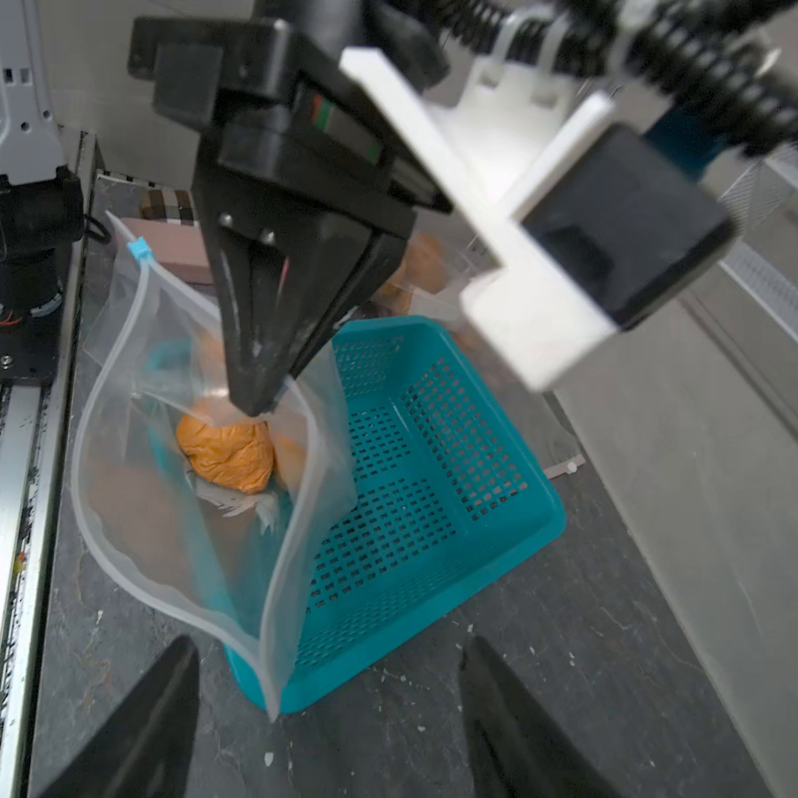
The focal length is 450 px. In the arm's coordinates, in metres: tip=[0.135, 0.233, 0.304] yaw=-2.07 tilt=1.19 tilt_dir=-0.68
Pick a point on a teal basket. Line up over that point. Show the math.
Teal basket: at (460, 508)
Going straight down, the gripper lands at: (158, 750)
Error right in the image: about 0.271 m
Error up in the image: about 0.215 m
Image right, in the arm's axes = (cos(yaw), sin(yaw)) = (cos(-2.07), sin(-2.07)) = (-0.479, -0.878)
Image up, in the arm's axes = (-sin(yaw), cos(yaw)) = (0.878, -0.479)
Move = error right * image right + error up * image up = 0.271 * (-0.479, -0.878) + 0.215 * (0.878, -0.479) = (0.059, -0.341) m
Goal = tip + move = (0.135, 0.233) + (0.059, -0.341) = (0.194, -0.108) m
Length of the move = sqrt(0.059^2 + (-0.341)^2) = 0.346 m
Lined up before moving (within 0.02 m)? 0.346 >= 0.02, so no
